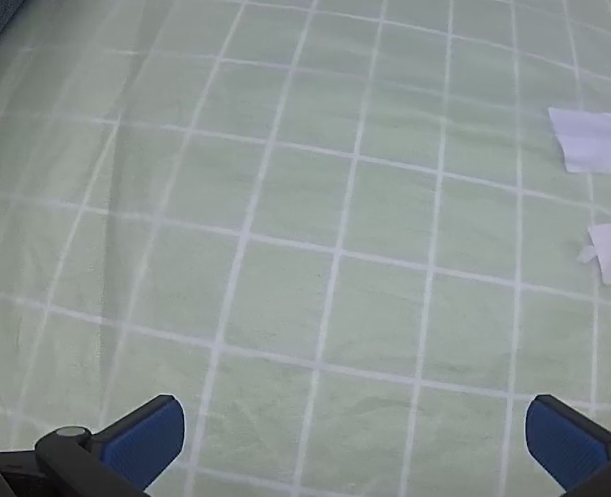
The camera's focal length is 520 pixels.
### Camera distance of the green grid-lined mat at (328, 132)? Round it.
23 cm

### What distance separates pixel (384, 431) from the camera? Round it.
18 cm

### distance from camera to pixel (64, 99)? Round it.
24 cm

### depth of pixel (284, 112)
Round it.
24 cm

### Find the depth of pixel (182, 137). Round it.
23 cm

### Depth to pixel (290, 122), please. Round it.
23 cm

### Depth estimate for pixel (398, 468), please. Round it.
17 cm

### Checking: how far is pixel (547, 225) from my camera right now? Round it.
21 cm

